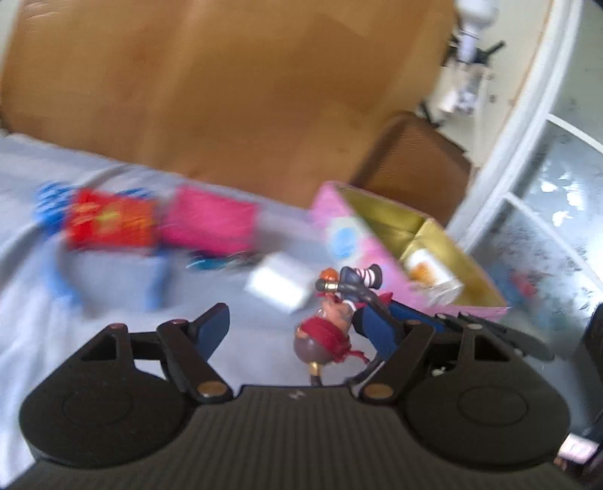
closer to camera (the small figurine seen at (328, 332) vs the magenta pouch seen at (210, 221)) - the small figurine
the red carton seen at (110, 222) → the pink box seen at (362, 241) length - 28.3 cm
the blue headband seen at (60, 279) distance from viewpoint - 17.0 cm
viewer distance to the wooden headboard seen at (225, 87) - 35.0 cm
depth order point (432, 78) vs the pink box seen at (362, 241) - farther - point (432, 78)
